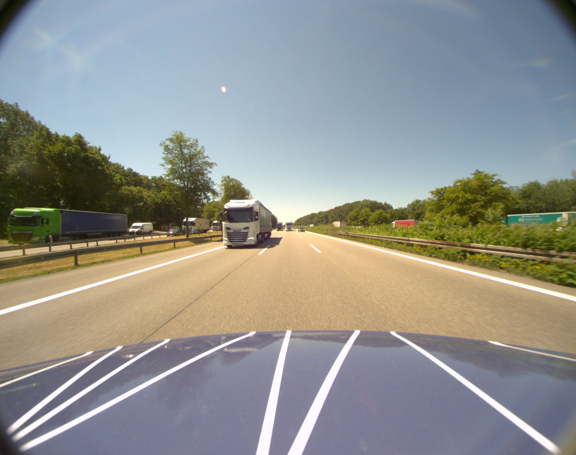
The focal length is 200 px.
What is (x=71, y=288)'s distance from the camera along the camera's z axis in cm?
611

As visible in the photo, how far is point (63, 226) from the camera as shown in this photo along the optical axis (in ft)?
76.3

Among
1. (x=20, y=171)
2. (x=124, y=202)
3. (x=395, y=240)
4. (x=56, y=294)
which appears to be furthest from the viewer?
(x=124, y=202)

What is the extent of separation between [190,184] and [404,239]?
84.0ft

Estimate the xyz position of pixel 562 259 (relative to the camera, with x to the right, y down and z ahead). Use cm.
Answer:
(679, 73, 502)

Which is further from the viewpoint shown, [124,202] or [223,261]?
[124,202]

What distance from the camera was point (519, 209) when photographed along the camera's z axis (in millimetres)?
59430

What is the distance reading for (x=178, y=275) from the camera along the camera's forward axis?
729 cm

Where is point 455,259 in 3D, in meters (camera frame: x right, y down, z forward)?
(6.60, 1.18, 8.02)

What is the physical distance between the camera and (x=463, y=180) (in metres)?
34.3

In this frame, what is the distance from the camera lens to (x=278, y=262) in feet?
30.9

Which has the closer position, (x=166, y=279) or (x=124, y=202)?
(x=166, y=279)

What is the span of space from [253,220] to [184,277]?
8.88 meters

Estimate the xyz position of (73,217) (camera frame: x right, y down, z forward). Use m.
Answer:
(-26.23, -1.48, 24.63)

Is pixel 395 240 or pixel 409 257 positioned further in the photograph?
pixel 395 240

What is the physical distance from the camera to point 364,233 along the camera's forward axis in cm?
1882

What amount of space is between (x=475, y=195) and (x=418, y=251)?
107ft

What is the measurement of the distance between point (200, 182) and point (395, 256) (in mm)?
26407

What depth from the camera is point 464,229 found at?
30.9 feet

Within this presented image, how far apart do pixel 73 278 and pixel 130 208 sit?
48.7 metres

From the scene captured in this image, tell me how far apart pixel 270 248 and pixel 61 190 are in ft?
148

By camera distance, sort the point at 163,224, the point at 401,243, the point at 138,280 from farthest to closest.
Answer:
the point at 163,224 → the point at 401,243 → the point at 138,280

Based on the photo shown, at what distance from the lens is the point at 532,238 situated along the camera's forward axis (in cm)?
608
